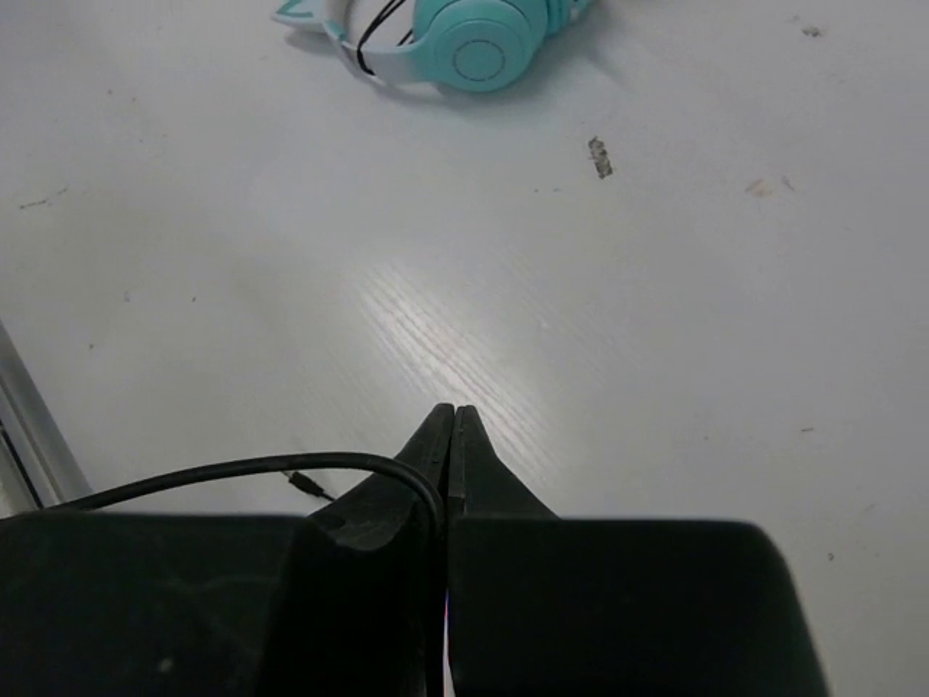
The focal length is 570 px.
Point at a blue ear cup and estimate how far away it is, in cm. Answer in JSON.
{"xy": [482, 42], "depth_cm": 34.6}
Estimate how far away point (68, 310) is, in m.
0.398
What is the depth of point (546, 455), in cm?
31.7
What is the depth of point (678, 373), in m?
0.320
